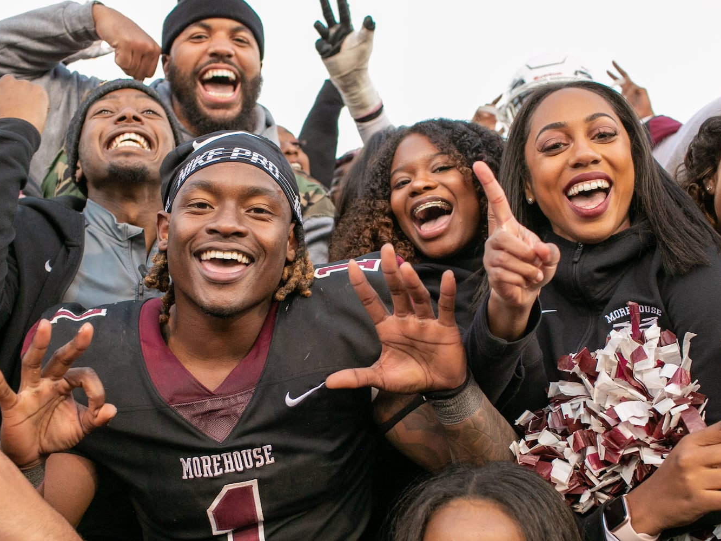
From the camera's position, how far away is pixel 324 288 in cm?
316

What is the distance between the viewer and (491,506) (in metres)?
2.53

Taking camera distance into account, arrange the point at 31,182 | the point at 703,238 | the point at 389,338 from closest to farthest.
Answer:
1. the point at 389,338
2. the point at 703,238
3. the point at 31,182

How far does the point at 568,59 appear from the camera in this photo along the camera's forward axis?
20.2 feet

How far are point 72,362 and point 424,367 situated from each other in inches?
47.2

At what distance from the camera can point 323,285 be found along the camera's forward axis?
10.4 feet

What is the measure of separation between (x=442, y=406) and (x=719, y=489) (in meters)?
0.87

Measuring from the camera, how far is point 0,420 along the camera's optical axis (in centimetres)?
320

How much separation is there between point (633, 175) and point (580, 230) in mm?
391

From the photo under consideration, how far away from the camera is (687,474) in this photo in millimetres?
2473

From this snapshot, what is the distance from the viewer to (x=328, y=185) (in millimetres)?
7314

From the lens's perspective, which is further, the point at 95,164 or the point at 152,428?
the point at 95,164

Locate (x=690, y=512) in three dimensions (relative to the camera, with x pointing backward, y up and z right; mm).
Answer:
(-2467, -719, 982)

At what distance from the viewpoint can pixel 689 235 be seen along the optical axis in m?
3.25

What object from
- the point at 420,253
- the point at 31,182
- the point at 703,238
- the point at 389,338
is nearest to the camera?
the point at 389,338

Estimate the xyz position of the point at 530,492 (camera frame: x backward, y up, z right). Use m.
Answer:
(-2.60, -0.70, 0.54)

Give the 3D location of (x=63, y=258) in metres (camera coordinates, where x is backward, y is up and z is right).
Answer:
(-3.63, 0.05, -1.31)

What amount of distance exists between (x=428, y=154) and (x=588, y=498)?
1.90 meters

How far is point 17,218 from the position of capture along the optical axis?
357cm

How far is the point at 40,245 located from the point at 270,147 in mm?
1108

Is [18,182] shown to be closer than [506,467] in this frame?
No

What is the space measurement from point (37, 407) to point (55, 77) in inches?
145

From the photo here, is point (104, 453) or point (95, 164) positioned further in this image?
point (95, 164)
